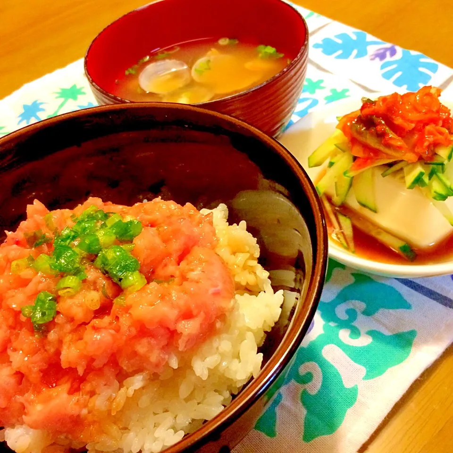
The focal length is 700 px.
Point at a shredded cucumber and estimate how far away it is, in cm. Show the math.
Pixel: (365, 189)
Endpoints: (362, 171), (370, 210)
Apparent size = sqrt((370 - 362)**2 + (210 - 171)**2) = 40 px
True size ~ 1.9 cm
Depth = focal length * true size / apparent size = 700 * 1.9 / 40 = 33.2 cm
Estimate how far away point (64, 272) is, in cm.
23.8
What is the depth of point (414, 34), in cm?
44.0
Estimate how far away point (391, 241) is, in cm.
32.8
